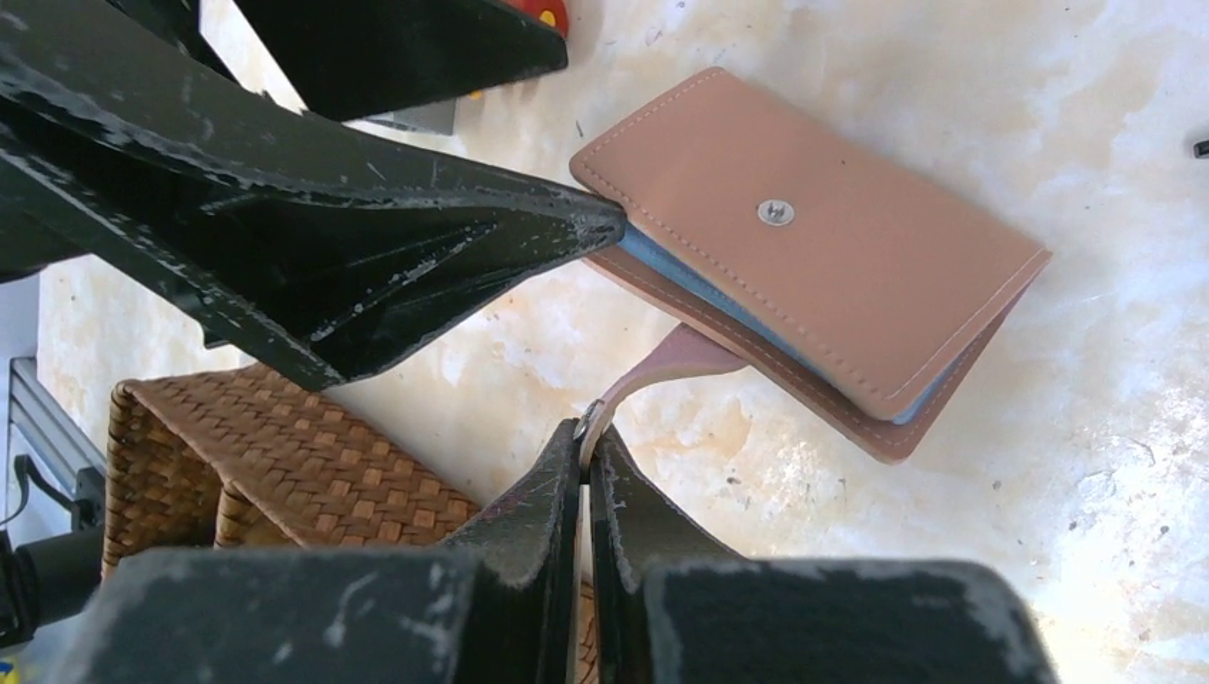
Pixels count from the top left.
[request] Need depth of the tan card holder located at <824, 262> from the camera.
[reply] about 14.3 cm
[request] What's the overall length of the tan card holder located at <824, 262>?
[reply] about 10.7 cm
